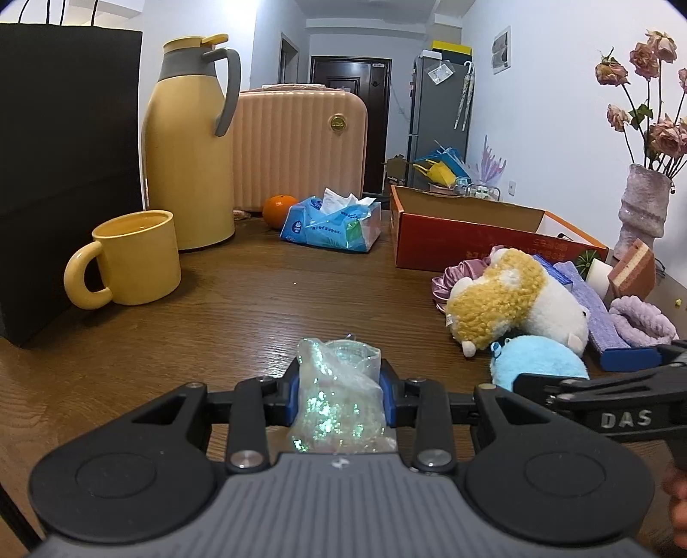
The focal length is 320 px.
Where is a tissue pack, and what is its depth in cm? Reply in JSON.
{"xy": [354, 227], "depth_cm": 42.4}
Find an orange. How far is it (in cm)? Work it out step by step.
Position in the image: (275, 210)
Endpoints: (267, 224), (286, 194)
Size in the image = √((286 − 267)² + (224 − 194)²) = 36 px
Physical size ≈ 5.7 cm
Depth = focal length × physical size / size in the image = 320 × 5.7 / 36 = 50.7 cm
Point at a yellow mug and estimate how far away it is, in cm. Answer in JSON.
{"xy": [134, 249], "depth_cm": 26.0}
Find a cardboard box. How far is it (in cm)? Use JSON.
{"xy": [437, 231], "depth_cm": 37.1}
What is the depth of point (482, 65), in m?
2.119
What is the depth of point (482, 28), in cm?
198.6
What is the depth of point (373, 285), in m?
0.355
